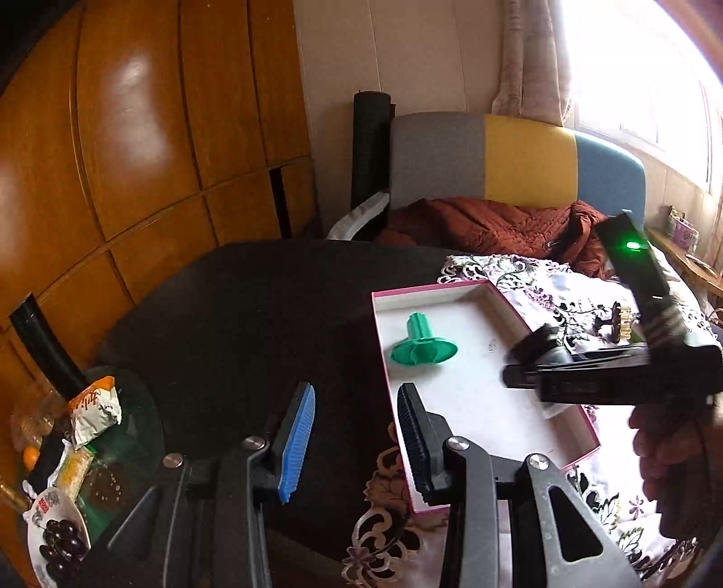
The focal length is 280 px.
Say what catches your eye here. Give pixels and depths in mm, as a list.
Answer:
- dark table [252,307]: 458 mm
- green flanged plug [422,345]: 295 mm

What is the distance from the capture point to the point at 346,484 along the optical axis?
21.5 centimetres

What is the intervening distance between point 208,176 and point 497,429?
1020 millimetres

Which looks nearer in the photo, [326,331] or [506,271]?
[326,331]

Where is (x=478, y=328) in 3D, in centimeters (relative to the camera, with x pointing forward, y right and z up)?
(35.0, 16.7, -1.6)

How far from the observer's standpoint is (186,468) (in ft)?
0.204

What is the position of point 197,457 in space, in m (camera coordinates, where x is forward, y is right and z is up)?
(0.242, -0.174, -0.156)

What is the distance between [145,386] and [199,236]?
2.085 feet

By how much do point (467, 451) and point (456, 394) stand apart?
8.68 inches

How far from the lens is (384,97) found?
0.941 metres

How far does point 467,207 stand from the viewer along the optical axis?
0.788 m

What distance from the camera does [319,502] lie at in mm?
203

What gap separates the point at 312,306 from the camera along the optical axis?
0.442 meters

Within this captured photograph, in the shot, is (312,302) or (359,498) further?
(312,302)

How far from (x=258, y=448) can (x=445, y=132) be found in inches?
44.43

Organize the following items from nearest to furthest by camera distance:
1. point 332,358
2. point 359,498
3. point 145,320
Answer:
point 359,498 < point 332,358 < point 145,320

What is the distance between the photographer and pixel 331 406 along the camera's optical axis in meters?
0.287

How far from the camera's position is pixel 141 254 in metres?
0.603
